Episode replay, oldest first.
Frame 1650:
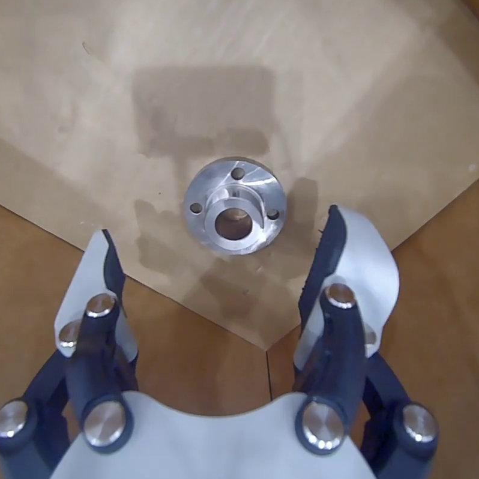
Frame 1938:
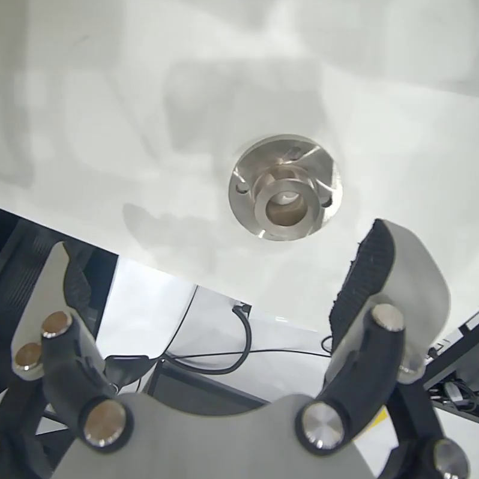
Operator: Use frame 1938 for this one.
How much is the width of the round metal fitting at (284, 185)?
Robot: around 2.2 inches
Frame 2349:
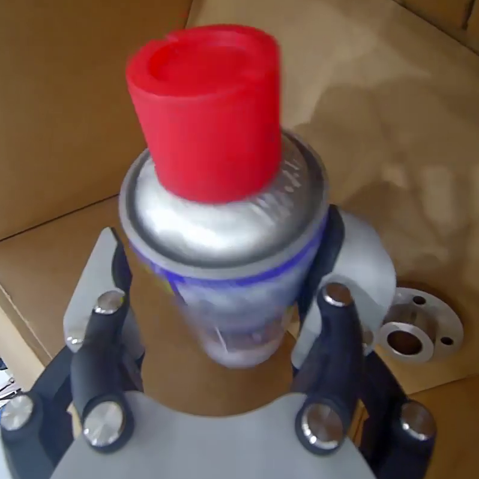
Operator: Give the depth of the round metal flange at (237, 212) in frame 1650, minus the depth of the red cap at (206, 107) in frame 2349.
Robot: 3.9 inches
